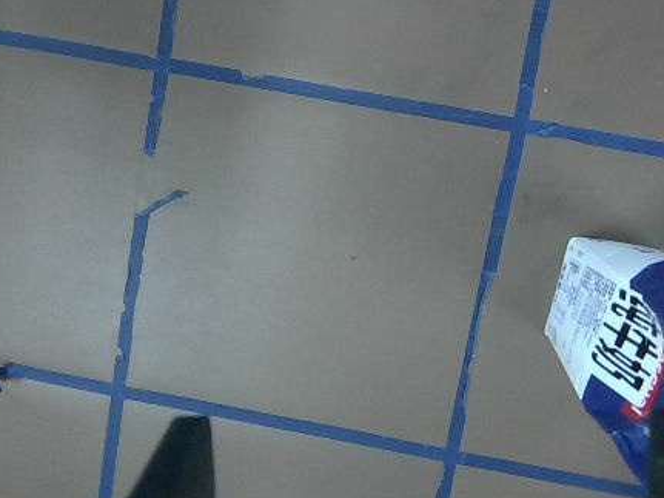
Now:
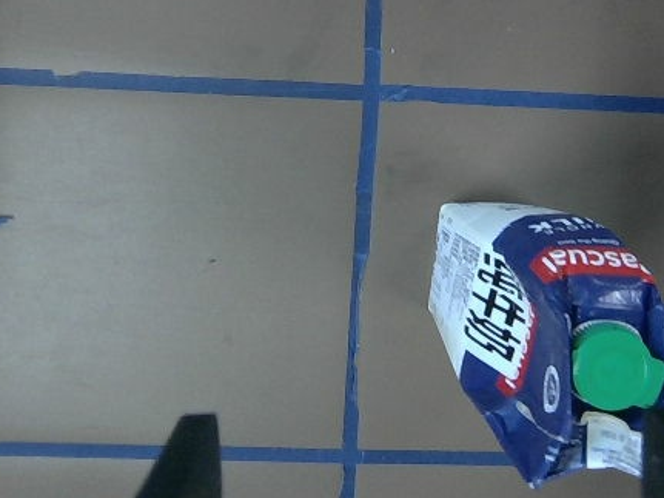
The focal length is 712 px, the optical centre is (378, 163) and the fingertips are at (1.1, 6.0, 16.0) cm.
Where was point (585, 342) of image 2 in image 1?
out of view
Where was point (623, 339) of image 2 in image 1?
out of view
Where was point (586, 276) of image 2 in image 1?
out of view
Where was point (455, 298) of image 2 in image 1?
[583, 325]
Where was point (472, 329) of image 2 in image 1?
[600, 356]
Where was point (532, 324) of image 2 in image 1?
out of view
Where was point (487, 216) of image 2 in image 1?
[622, 255]
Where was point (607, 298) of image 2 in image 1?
out of view
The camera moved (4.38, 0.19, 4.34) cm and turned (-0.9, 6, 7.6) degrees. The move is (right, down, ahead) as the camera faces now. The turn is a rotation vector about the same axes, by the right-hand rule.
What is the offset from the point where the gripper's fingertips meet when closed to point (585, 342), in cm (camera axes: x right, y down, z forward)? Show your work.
Same point in image 1: out of view, so can't triangulate
Depth: about 26.7 cm
Right of the camera = (x - centre x) * depth / focal length = (585 - 378) * 26.7 / 712 = 7.8 cm
Down from the camera = (y - centre y) * depth / focal length = (342 - 163) * 26.7 / 712 = 6.7 cm
Offset = (right, down, depth) - fingertips = (7.8, 6.7, 26.7) - (1.1, 6.0, 16.0) = (6.7, 0.7, 10.7) cm
If I closed now, would that point be between the fingertips? no
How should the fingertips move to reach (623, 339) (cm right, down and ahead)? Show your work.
Same point in image 1: out of view, so can't triangulate
Depth: about 26.7 cm
Right of the camera = (x - centre x) * depth / focal length = (623 - 378) * 26.7 / 712 = 9.2 cm
Down from the camera = (y - centre y) * depth / focal length = (339 - 163) * 26.7 / 712 = 6.6 cm
Offset = (right, down, depth) - fingertips = (9.2, 6.6, 26.7) - (1.1, 6.0, 16.0) = (8.1, 0.6, 10.7) cm
If I closed now, would that point be between the fingertips? no
